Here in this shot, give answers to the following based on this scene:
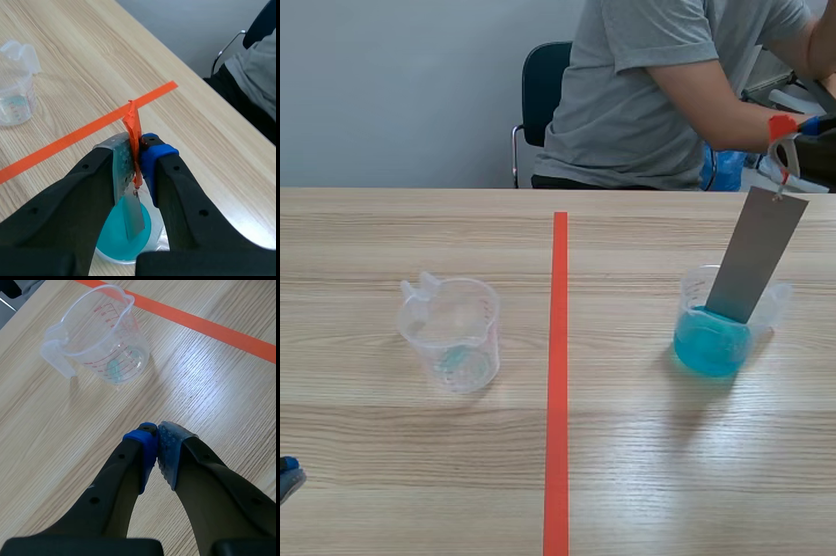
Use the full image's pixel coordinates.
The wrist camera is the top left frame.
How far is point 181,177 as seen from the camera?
82mm

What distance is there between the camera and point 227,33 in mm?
861

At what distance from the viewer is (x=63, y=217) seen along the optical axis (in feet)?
0.233

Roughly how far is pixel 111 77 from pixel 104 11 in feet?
0.736

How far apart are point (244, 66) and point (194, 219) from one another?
72.7 cm

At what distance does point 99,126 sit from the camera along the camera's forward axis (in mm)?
396

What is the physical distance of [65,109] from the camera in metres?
0.407

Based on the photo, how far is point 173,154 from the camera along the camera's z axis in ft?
0.332

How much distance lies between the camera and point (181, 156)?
1.267 ft

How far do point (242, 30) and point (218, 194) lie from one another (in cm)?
75.1

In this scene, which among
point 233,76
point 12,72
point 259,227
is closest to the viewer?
point 259,227

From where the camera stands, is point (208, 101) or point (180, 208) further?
point (208, 101)

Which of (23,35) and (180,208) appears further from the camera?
(23,35)

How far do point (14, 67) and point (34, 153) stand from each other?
141mm

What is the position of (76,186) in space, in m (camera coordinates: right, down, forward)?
(-0.020, 0.016, 0.078)

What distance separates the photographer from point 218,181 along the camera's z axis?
14.56 inches

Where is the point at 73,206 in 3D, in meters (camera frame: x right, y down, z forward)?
(-0.021, 0.022, 0.076)
